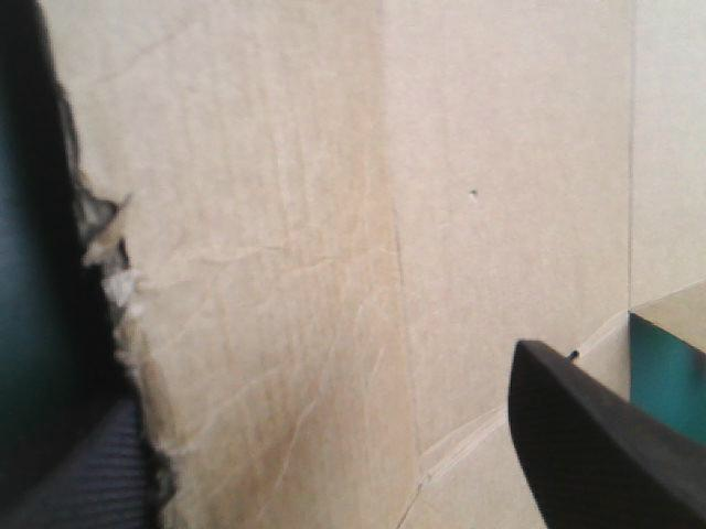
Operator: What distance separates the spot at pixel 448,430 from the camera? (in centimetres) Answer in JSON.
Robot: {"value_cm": 18.9}
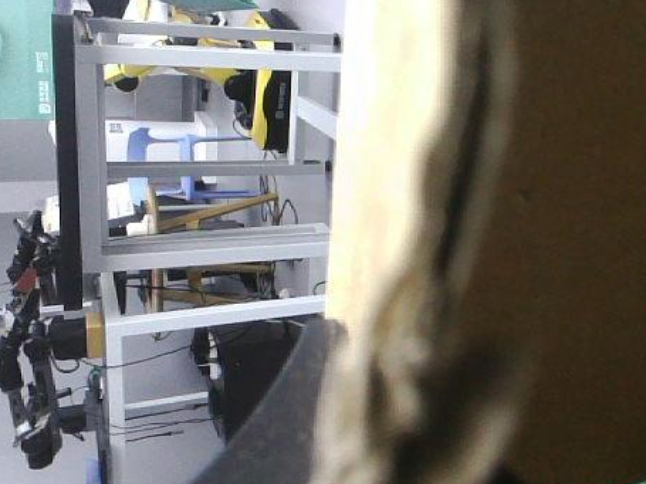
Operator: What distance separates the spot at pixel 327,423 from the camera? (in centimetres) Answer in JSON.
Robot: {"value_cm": 8.5}
